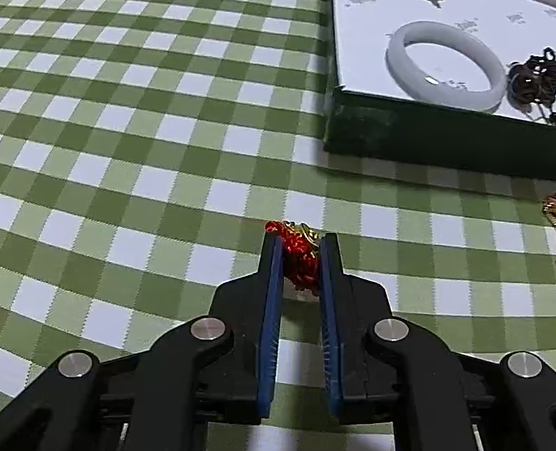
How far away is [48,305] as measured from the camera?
5.13 inches

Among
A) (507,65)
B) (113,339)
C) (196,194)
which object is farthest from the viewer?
(507,65)

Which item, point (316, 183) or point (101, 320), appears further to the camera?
point (316, 183)

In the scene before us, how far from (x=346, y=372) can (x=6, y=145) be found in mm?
168

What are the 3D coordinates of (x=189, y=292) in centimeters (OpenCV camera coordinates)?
(-2.9, 2.3, 14.0)

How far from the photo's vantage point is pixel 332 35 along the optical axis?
0.167 m

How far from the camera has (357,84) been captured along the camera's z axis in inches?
7.75

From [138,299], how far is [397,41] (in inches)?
6.89

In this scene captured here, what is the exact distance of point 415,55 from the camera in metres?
0.213

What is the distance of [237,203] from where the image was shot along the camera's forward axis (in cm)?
15.9

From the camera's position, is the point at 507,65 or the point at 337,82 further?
the point at 507,65

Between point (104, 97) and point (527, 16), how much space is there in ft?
0.992

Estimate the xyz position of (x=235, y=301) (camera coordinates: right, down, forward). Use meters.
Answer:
(-0.009, 0.017, 0.092)

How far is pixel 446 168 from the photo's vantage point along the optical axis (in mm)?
177

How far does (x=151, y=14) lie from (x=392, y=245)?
0.180m

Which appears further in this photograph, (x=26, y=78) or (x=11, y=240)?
(x=26, y=78)

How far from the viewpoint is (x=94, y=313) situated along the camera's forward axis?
0.132 meters

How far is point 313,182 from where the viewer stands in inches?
6.57

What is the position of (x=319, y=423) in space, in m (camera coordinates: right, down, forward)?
(0.012, 0.062, 0.122)

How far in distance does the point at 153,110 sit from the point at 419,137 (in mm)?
113

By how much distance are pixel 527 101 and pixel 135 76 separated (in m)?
0.206

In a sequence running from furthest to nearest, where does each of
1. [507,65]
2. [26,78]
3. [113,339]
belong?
[507,65] → [26,78] → [113,339]

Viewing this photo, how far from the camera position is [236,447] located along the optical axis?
11.6cm
